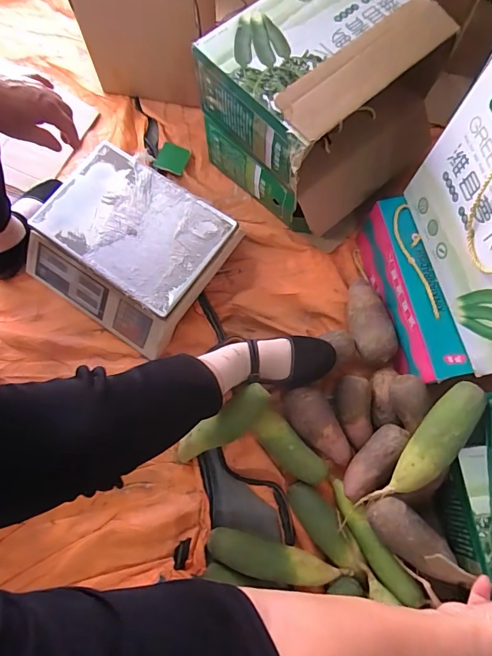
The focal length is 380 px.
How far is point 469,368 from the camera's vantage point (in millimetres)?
614

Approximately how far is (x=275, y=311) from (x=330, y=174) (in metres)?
0.287

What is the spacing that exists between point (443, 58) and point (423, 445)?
2.254 ft

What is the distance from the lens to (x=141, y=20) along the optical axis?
75.5 cm

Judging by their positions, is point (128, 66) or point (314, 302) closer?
point (314, 302)

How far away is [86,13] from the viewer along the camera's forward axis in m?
0.791

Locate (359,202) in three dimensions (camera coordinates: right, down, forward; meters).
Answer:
(0.238, -0.263, 0.806)

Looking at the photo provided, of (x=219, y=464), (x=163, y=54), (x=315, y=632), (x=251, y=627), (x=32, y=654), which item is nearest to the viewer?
(x=32, y=654)

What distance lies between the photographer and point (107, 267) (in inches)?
28.05

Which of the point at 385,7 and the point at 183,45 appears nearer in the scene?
the point at 385,7

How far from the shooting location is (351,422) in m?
0.689

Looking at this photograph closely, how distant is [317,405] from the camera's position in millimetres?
673

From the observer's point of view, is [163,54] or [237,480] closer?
[237,480]

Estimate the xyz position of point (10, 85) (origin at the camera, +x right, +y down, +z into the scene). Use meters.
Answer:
(-0.267, -0.275, 0.436)

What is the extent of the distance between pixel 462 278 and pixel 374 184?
31.5 centimetres

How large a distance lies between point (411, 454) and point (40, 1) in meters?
1.454

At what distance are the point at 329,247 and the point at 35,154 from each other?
2.401 ft

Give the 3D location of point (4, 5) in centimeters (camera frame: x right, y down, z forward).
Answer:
(-66.5, -89.0, 106.2)

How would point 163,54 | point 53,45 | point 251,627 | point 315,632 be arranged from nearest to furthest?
point 251,627 < point 315,632 < point 163,54 < point 53,45

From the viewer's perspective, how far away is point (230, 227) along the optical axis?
727 mm

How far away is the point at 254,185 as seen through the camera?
822 millimetres

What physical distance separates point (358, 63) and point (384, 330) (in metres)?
0.438

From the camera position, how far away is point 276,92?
23.37 inches
